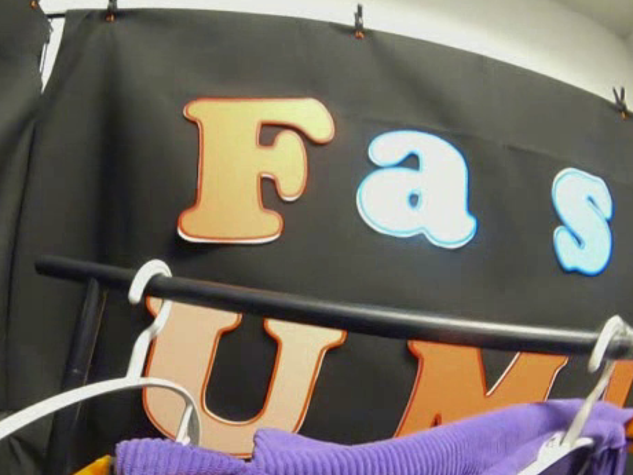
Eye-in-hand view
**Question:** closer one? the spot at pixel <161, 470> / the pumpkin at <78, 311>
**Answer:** No pumpkin in view.

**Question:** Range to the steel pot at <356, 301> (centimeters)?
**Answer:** Not visible.

